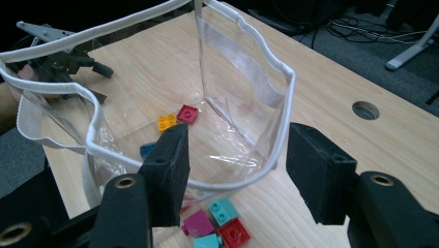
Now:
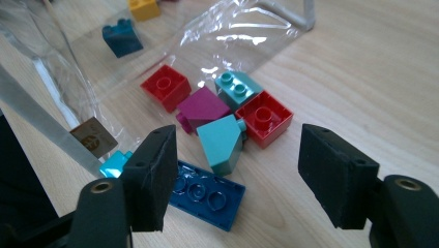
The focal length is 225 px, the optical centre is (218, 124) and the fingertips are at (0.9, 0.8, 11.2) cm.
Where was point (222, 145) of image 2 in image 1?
out of view
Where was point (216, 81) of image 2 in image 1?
[209, 207]
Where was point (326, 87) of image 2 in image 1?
[276, 215]
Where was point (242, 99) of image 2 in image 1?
[223, 223]
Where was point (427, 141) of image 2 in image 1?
out of view
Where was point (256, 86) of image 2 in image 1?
[232, 213]
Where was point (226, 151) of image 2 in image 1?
out of view
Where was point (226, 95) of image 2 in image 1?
[213, 218]
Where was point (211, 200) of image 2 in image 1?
out of view
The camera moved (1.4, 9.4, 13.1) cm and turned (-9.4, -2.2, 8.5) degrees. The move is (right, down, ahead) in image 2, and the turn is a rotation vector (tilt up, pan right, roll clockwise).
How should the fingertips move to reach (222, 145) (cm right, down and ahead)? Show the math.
Same point in image 1: out of view, so can't triangulate
Depth ~ 15.3 cm
Right of the camera = (x - centre x) * depth / focal length = (222 - 218) * 15.3 / 225 = 0.3 cm
Down from the camera = (y - centre y) * depth / focal length = (145 - 124) * 15.3 / 225 = 1.4 cm
From the fingertips = (right, down, depth) - fingertips = (0.3, 1.4, 15.3) - (0.9, 0.8, 11.2) = (-0.6, 0.6, 4.1) cm
If I closed now, would that point be between the fingertips? no
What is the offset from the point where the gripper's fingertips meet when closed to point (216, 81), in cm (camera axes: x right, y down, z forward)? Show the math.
Same point in image 1: (209, 207)
Lens distortion: small
Without the rotation = (209, 207) rotated by (9.4, 2.2, -8.5) degrees = (227, 167)
Parallax in y = 167 - 81 = 86 px
Pixels from centre = 167 - 124 = 43 px
Depth = (focal length * move down - pixels from centre * move ahead) / parallax = (225 * 9.4 - 43 * 13.1) / 86 = (2115 - 563.3) / 86 = 1551.7 / 86 = 18.0 cm
Right of the camera = (x - centre x) * depth / focal length = (216 - 218) * 18.0 / 225 = -0.2 cm
Down from the camera = (y - centre y) * depth / focal length = (81 - 124) * 18.0 / 225 = -3.4 cm
From the fingertips = (right, down, depth) - fingertips = (-0.2, -3.4, 18.0) - (0.9, 0.8, 11.2) = (-1.1, -4.2, 6.8) cm
If I closed now, would that point be between the fingertips? no
